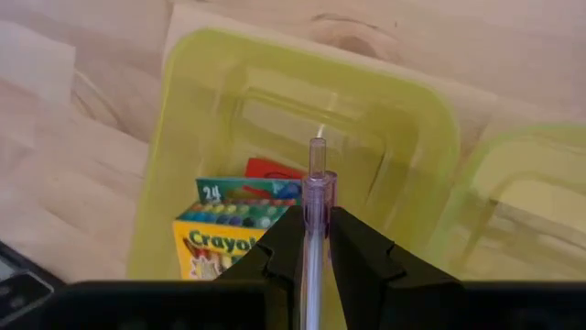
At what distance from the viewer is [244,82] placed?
0.584ft

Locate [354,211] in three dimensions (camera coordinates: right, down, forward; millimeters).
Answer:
(35, 24, 164)

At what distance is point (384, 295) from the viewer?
0.060m

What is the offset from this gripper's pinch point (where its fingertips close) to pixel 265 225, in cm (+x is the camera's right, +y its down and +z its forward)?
(-2.4, 1.0, 4.3)

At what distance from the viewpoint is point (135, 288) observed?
3.5cm

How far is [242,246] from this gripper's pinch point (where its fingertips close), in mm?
62

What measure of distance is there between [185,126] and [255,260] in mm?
152

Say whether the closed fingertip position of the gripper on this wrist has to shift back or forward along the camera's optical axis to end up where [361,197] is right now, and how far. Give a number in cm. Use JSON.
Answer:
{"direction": "forward", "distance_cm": 5.3}

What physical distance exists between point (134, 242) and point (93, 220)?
0.143ft

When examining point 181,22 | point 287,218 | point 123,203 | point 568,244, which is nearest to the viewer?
point 287,218

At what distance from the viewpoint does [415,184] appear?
0.501 feet

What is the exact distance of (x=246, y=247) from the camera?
0.153 meters

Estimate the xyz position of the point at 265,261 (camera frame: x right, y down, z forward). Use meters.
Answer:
(-0.005, 0.020, 0.065)

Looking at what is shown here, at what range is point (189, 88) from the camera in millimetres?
191

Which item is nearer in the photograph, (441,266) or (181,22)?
(441,266)

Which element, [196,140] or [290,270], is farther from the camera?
[196,140]

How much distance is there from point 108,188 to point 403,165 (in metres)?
0.210

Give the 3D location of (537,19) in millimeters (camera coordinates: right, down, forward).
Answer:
(108, -65, 129)

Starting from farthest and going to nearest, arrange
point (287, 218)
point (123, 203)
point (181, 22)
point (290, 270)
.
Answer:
1. point (123, 203)
2. point (181, 22)
3. point (287, 218)
4. point (290, 270)

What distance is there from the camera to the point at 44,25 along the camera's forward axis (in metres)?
0.228

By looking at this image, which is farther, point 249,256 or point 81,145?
point 81,145

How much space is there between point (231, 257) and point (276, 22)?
0.132 m

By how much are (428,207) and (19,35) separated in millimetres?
326

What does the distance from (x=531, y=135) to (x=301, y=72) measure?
0.115 metres

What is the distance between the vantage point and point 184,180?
0.658 ft

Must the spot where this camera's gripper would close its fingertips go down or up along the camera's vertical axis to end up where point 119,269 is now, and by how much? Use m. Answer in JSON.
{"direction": "down", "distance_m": 0.060}

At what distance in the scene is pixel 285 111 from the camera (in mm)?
171
